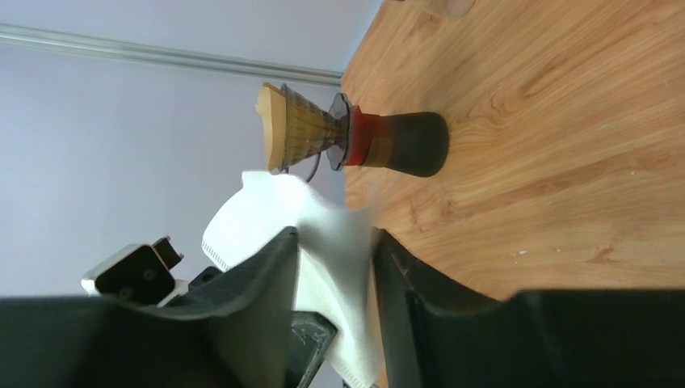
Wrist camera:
When point (39, 120) and point (376, 157) are compared by camera distance, the farther is point (39, 120).
When point (238, 75) and point (199, 242) are compared by camera distance, the farther is point (238, 75).
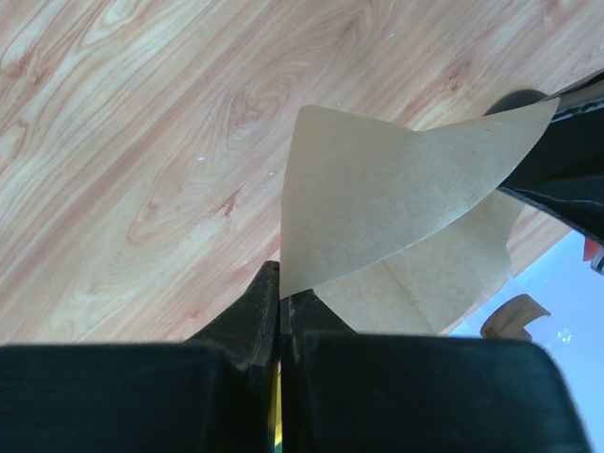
When point (37, 276) and point (209, 269) are compared by camera distance, the farther is point (209, 269).
When point (312, 31) and point (239, 350) are compared by camera distance, the farther is point (312, 31).
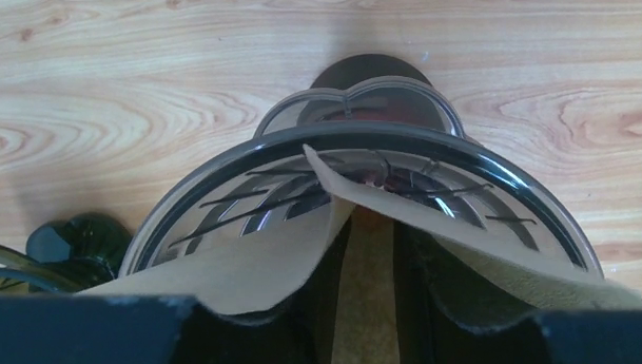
When point (104, 127) and point (121, 322) are compared by camera distance, the farther is point (104, 127).
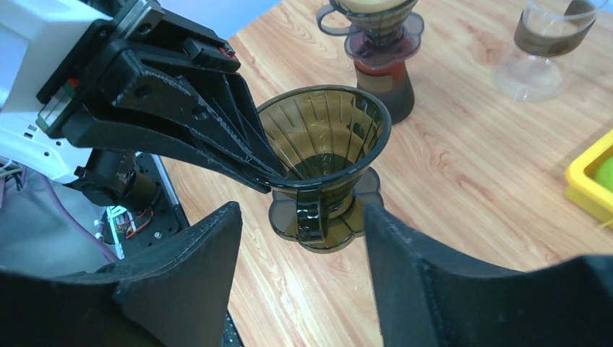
When point (37, 233) and point (409, 122) are compared by camera distance, the farther is point (37, 233).
